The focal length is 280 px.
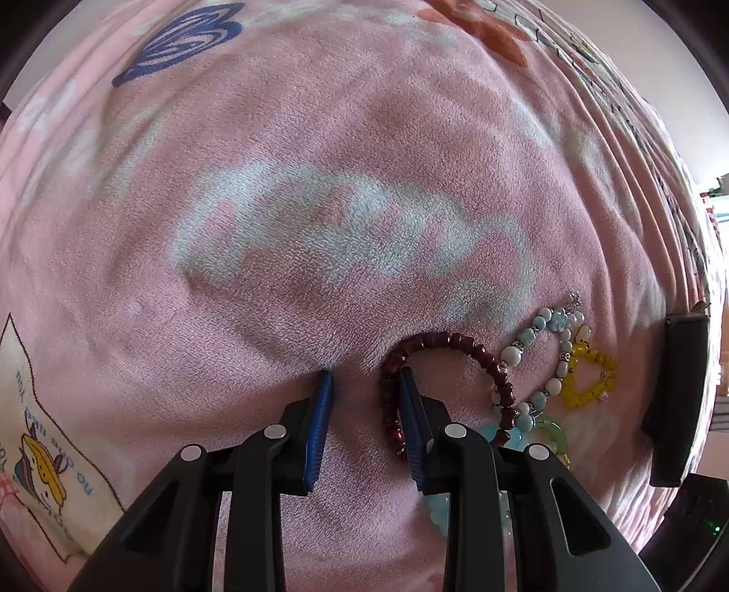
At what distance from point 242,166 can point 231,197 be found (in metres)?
0.015

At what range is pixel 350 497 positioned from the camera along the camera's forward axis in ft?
0.338

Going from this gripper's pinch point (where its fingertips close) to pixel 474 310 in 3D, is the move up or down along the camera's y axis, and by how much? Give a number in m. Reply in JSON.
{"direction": "up", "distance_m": 0.036}

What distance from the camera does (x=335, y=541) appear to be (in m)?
0.100

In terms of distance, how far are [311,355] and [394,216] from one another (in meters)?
0.063

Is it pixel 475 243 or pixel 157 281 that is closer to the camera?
pixel 157 281

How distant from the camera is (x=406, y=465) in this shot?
109 mm

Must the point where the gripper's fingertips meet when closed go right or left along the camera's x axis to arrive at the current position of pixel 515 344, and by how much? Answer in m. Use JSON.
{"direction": "right", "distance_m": 0.073}

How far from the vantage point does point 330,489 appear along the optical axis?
4.00 inches

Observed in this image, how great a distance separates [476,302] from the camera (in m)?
0.114

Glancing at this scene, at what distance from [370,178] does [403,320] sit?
0.196ft

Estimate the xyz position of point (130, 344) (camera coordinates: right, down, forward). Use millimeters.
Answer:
(-99, 13, 88)

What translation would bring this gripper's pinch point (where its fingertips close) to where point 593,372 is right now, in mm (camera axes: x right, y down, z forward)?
(148, 3, 1)

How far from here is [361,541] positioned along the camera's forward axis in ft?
0.336

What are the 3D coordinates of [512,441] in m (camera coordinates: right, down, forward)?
(0.075, 0.064, 0.116)

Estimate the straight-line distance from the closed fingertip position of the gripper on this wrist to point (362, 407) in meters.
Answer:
0.025

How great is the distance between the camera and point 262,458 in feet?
0.207

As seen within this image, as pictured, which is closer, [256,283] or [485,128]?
[256,283]

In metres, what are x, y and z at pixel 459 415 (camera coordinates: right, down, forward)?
(0.043, 0.045, 0.114)

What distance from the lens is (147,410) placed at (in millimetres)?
89

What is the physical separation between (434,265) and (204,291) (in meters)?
0.091

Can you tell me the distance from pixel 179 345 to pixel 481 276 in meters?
0.130

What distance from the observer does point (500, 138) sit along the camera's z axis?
12.0 cm

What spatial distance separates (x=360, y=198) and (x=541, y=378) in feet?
0.411

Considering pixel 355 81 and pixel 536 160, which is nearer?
pixel 355 81
